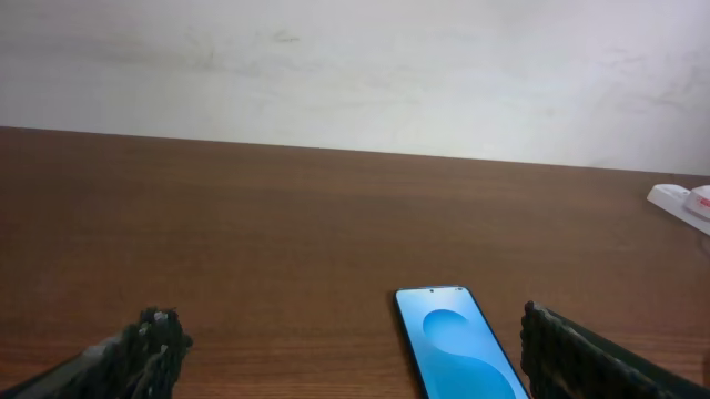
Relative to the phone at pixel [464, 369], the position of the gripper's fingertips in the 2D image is higher.
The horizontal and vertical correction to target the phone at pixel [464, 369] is 3.3 inches right and 6.4 inches down.
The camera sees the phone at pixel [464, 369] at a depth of 10.7 inches.
